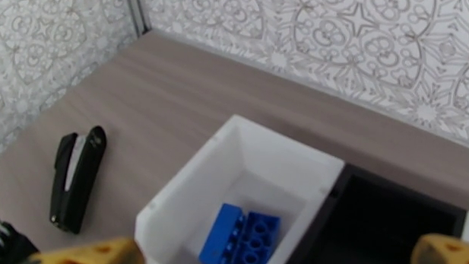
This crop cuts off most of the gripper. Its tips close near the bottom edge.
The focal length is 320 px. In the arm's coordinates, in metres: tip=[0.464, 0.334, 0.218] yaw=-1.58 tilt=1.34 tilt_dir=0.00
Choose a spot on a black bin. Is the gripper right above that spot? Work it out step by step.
Black bin: pixel (375, 242)
Where the gripper would land: below the picture
Gap right in the picture ~ 0.082 m
Gap up in the picture ~ 0.091 m
Picture right, in the arm's axes = (cos(yaw), sin(yaw)) = (cos(-1.58), sin(-1.58)) = (-0.009, -1.000)
Picture up, in the arm's axes = (-sin(yaw), cos(yaw)) = (1.000, -0.009)
Move = gap right * picture right + gap up * picture up = 0.082 * (-0.009, -1.000) + 0.091 * (1.000, -0.009) = (0.090, -0.083) m
Goal = tip + move = (0.464, 0.334) + (0.090, -0.083) = (0.554, 0.251) m
Length of the move = sqrt(0.090**2 + (-0.083)**2) = 0.122 m
Lined up (within 0.02 m)? 0.122 >= 0.02, so no
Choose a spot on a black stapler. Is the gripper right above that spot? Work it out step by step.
Black stapler: pixel (76, 178)
Where the gripper would land: below the picture
Gap right in the picture ~ -0.258 m
Gap up in the picture ~ 0.144 m
Picture right, in the arm's axes = (cos(yaw), sin(yaw)) = (cos(-1.58), sin(-1.58)) = (-0.009, -1.000)
Picture up, in the arm's axes = (-sin(yaw), cos(yaw)) = (1.000, -0.009)
Move = gap right * picture right + gap up * picture up = -0.258 * (-0.009, -1.000) + 0.144 * (1.000, -0.009) = (0.146, 0.257) m
Goal = tip + move = (0.464, 0.334) + (0.146, 0.257) = (0.610, 0.591) m
Length of the move = sqrt(0.146**2 + 0.257**2) = 0.296 m
Lined up (within 0.02 m)? 0.296 >= 0.02, so no
